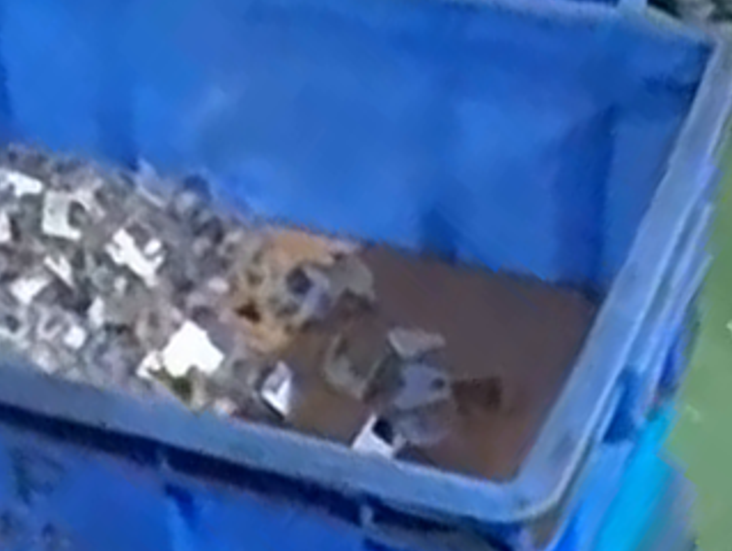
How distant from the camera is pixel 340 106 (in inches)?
33.38

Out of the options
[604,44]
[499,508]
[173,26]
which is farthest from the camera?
[173,26]

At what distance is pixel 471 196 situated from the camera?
816mm

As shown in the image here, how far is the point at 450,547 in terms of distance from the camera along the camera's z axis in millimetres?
538

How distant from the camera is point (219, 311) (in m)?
0.824

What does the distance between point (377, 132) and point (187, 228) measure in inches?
4.02

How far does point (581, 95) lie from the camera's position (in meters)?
0.747

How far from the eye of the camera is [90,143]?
34.88 inches

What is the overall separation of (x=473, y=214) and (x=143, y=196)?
157 mm

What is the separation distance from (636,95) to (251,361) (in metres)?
0.203

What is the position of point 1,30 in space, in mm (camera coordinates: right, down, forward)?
(-176, -118, 872)

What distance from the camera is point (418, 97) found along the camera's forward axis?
0.799 metres

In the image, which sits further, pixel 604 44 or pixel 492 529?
pixel 604 44

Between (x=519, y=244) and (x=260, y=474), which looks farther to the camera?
(x=519, y=244)

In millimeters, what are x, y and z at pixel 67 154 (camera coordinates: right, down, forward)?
(-143, -58, 864)

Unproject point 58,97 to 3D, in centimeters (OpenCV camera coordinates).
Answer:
(-15.0, -8.7, 88.2)

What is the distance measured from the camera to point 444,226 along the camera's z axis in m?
0.848

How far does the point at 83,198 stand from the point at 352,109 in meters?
0.131

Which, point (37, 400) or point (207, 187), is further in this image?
point (207, 187)

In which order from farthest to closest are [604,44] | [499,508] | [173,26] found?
[173,26]
[604,44]
[499,508]

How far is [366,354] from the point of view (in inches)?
31.49

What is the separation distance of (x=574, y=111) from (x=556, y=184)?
3.5 centimetres

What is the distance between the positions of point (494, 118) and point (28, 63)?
24.8cm
